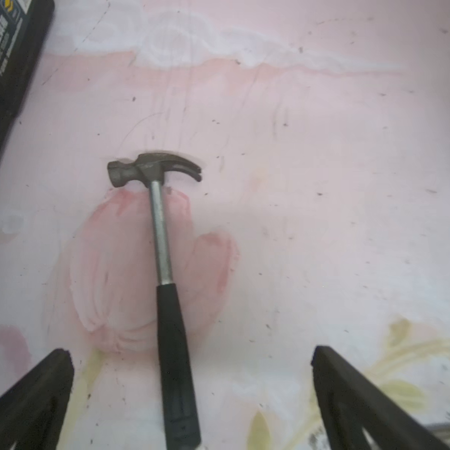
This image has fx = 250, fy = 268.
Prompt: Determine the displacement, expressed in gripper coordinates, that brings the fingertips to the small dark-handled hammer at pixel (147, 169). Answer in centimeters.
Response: Move 3.1cm to the left, 3.8cm up and 10.8cm forward.

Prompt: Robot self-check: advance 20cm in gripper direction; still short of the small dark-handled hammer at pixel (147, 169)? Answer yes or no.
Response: No.

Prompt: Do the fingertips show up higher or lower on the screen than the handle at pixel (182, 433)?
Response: The fingertips are higher in the photo.

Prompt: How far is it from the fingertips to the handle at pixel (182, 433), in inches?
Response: That's about 2.6in.

